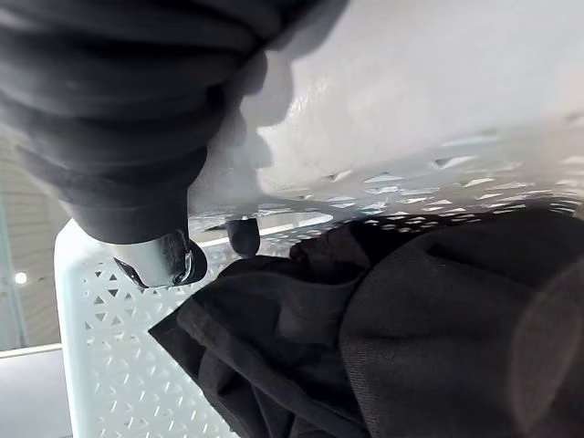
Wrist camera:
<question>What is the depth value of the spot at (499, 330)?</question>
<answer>3.2 in</answer>
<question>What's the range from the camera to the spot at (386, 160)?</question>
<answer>2.3 in</answer>
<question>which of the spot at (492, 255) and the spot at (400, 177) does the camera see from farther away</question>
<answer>the spot at (492, 255)</answer>
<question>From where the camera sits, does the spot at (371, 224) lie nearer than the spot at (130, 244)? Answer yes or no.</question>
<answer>no</answer>
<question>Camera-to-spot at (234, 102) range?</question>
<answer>2.4 in</answer>
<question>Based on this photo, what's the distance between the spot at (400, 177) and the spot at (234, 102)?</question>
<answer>1.7 in</answer>
